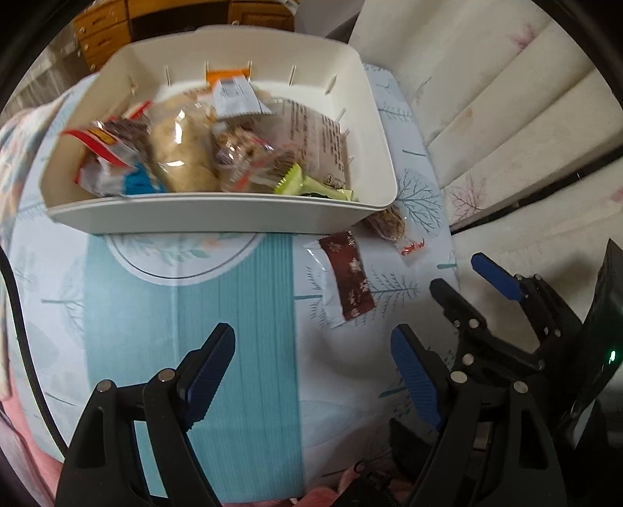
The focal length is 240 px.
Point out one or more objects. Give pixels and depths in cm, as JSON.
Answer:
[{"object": "dark red packet", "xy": [348, 282], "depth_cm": 22.1}, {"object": "white bin", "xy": [218, 212], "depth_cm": 15.4}, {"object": "yellow-green packet", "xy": [307, 185], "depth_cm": 17.5}]

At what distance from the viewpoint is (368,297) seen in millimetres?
234

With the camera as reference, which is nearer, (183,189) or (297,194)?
(183,189)

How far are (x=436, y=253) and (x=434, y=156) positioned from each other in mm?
153

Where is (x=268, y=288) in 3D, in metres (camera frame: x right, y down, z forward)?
(-0.038, 0.022, 0.213)

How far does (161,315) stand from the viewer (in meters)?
0.18

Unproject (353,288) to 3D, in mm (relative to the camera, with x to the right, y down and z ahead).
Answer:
(41, 22, 225)

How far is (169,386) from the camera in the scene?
64mm

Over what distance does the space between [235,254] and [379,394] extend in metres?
0.20

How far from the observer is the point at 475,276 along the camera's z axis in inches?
9.71

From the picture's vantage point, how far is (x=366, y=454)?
201mm

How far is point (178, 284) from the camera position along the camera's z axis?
0.19 m

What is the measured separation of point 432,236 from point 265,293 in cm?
21.2

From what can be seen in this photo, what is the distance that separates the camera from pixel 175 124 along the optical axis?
0.426 feet

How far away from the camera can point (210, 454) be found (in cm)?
16.4

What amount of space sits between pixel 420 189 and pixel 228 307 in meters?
0.27

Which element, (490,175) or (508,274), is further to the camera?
(490,175)

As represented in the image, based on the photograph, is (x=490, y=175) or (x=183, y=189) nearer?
(x=183, y=189)
